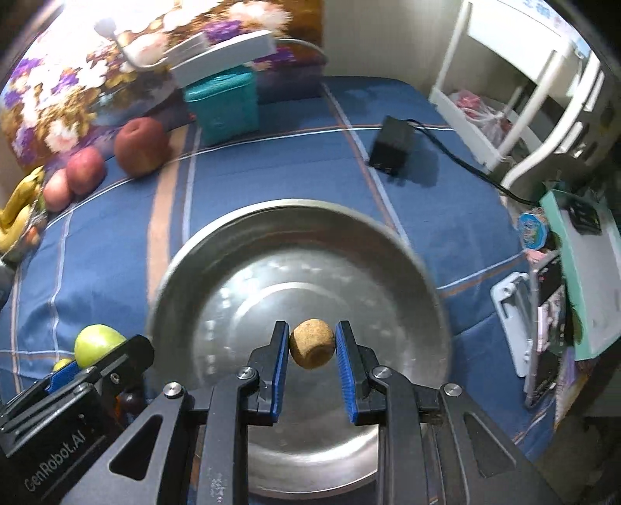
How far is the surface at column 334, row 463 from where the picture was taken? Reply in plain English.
From the lens, the surface at column 334, row 463 is about 139 millimetres away.
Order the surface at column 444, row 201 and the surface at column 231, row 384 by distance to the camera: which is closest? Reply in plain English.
Between the surface at column 231, row 384 and the surface at column 444, row 201, the nearer to the camera turns out to be the surface at column 231, row 384.
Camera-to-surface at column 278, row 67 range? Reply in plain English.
The camera is separated from the surface at column 278, row 67 by 243 millimetres.
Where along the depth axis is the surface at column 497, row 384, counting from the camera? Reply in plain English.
From the viewpoint of this photo, the surface at column 497, row 384 is 165 millimetres away.
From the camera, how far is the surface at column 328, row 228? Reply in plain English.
The distance between the lens and the surface at column 328, row 228 is 196 millimetres.
